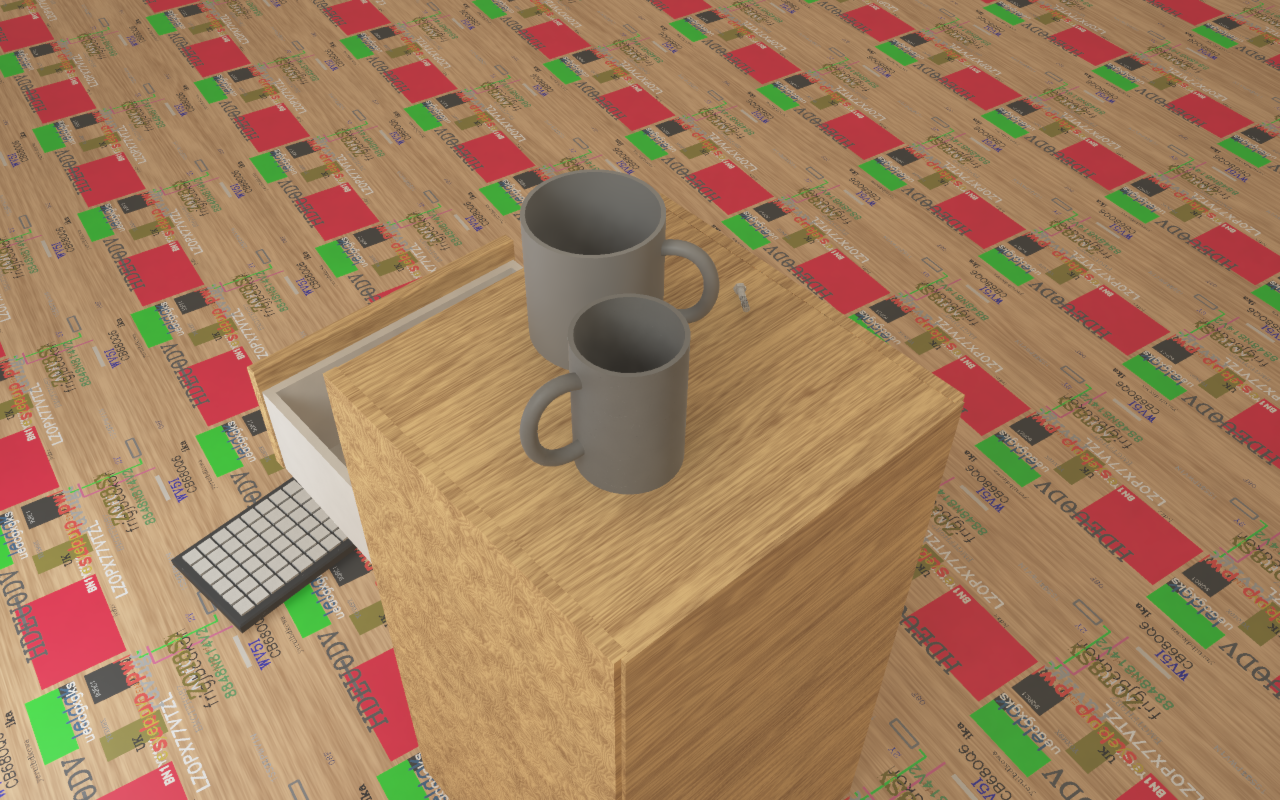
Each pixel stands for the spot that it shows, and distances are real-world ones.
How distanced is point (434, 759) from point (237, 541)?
0.383 meters

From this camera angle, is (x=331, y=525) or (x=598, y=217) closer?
(x=598, y=217)

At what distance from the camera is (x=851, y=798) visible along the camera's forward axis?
3.713 feet

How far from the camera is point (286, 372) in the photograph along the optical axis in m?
0.990

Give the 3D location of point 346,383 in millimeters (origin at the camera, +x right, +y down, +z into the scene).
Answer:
(-187, -11, 758)

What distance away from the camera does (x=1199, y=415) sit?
148.6 cm

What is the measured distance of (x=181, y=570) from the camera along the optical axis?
129.5 centimetres

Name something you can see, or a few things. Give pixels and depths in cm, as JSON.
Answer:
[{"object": "bolt", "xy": [742, 296], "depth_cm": 81.1}]

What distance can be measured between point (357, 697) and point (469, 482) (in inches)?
23.21

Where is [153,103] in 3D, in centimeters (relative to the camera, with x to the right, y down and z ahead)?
(-80.2, -48.9, 196.0)

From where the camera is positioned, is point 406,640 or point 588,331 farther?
point 406,640

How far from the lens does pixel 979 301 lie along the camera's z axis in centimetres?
163.3

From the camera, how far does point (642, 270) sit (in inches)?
28.35

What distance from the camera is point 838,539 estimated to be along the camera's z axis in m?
0.733

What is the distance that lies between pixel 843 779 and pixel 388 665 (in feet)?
1.551

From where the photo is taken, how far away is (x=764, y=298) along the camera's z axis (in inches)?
32.26

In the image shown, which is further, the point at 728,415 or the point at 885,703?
the point at 885,703

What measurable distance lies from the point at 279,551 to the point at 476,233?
608 mm
